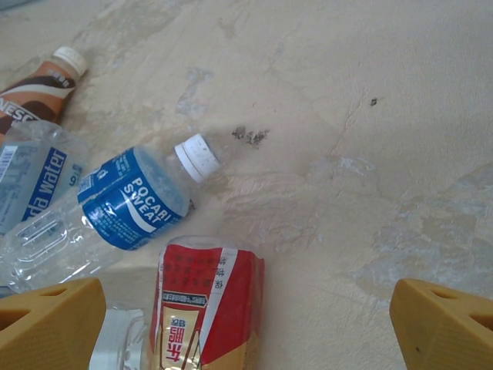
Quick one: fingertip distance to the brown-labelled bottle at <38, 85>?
32.2 cm
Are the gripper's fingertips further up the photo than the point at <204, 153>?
no
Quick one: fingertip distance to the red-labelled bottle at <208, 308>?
6.7 cm
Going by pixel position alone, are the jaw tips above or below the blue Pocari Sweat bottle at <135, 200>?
below
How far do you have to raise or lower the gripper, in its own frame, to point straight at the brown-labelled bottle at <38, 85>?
up 2.5 cm
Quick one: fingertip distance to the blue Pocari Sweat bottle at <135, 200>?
12.1 cm
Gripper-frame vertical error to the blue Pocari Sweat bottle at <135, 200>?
down 2.3 cm
